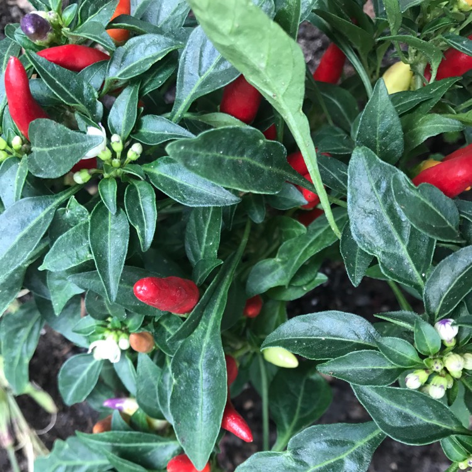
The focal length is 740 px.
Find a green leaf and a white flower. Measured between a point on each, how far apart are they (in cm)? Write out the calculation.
Green leaf: pixel (385, 221), depth ≈ 25.0 cm
White flower: pixel (100, 146), depth ≈ 25.7 cm
Gap in the image plane ≈ 10.2 cm
Depth gap = 25.7 − 25.0 = 0.7 cm
Distance = √(gap in the image plane² + depth gap²) = √(10.2² + 0.7²) = 10.2 cm
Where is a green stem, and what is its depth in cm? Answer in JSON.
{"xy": [264, 403], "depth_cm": 37.3}
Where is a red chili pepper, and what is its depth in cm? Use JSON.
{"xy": [21, 97], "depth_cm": 24.8}
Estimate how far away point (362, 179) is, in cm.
24.5
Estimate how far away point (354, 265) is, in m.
0.258
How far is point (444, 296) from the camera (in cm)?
25.1
